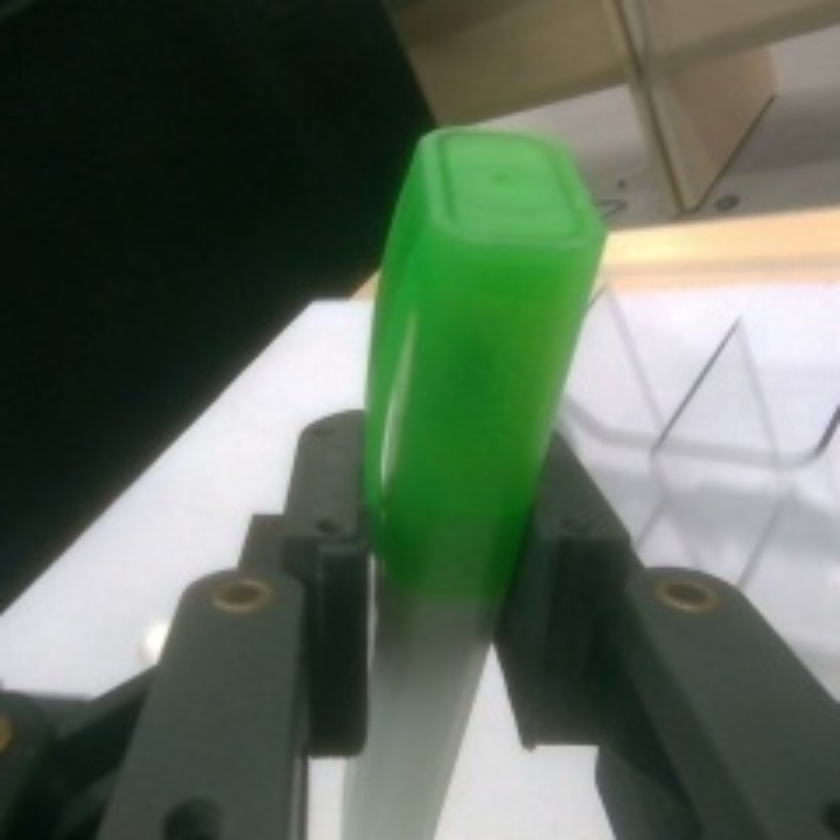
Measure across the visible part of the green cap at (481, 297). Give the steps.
Real size ≈ 4.9 cm
Edge pixels: (408, 590), (521, 139)
Size in pixels = √((521 − 408)² + (590 − 139)²) = 465 px
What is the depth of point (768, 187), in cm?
167.1
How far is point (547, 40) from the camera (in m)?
1.660
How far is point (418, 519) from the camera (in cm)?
7.8
